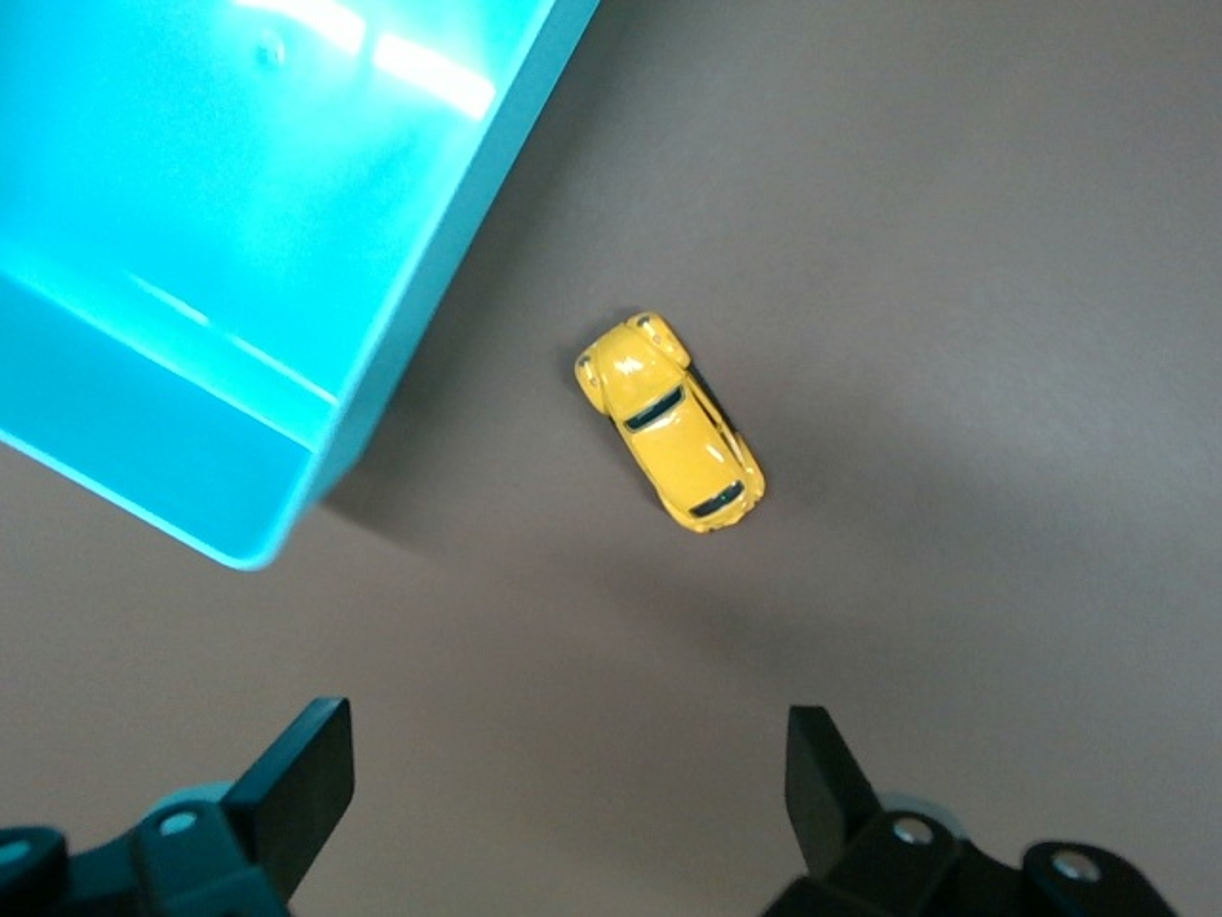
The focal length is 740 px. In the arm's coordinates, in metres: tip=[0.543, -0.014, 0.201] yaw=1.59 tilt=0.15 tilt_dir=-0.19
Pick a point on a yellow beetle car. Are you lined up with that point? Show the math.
Yellow beetle car: pixel (638, 377)
Where the gripper would land: (608, 497)
Offset right in the image ≈ 0.016 m
Offset up in the image ≈ 0.061 m
Image right, in the arm's axes = (cos(yaw), sin(yaw)) = (cos(1.59), sin(1.59)) = (-0.019, 1.000)
Image up, in the arm's axes = (-sin(yaw), cos(yaw)) = (-1.000, -0.019)
Move = offset right × image right + offset up × image up = 0.016 × (-0.019, 1.000) + 0.061 × (-1.000, -0.019) = (-0.061, 0.015) m
New position = tip + move = (0.543, -0.014) + (-0.061, 0.015) = (0.482, 0.001) m
Distance to move = √((-0.061)² + 0.015²) = 0.063 m
Lined up (within 0.02 m)? 0.063 ≥ 0.02, so no
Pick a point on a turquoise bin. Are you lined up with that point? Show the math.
Turquoise bin: pixel (249, 186)
Where the gripper would land: (608, 497)
Offset right in the image ≈ -0.156 m
Offset up in the image ≈ 0.148 m
Image right, in the arm's axes = (cos(yaw), sin(yaw)) = (cos(1.59), sin(1.59)) = (-0.019, 1.000)
Image up, in the arm's axes = (-sin(yaw), cos(yaw)) = (-1.000, -0.019)
Move = offset right × image right + offset up × image up = -0.156 × (-0.019, 1.000) + 0.148 × (-1.000, -0.019) = (-0.145, -0.159) m
New position = tip + move = (0.543, -0.014) + (-0.145, -0.159) = (0.398, -0.173) m
Distance to move = √((-0.145)² + (-0.159)²) = 0.215 m
Lined up (within 0.02 m)? 0.215 ≥ 0.02, so no
